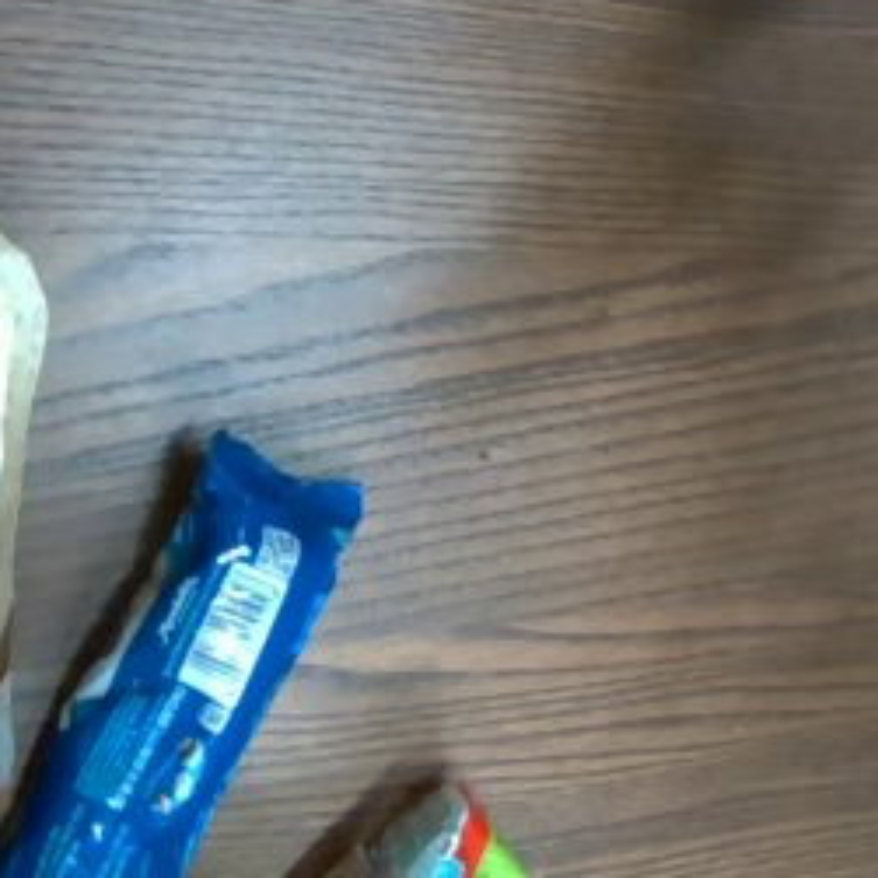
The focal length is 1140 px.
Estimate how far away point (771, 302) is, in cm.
40.3
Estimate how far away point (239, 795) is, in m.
0.339
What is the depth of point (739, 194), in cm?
39.5
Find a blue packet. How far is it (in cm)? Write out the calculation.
Location: (166, 708)
Opposite edges: (60, 732), (213, 810)
Apparent size = √((213 − 60)² + (810 − 732)²) = 172 px
Actual size ≈ 4.5 cm
Distance from the camera = focal length × actual size ÷ apparent size = 1140 × 4.5 ÷ 172 = 29.8 cm
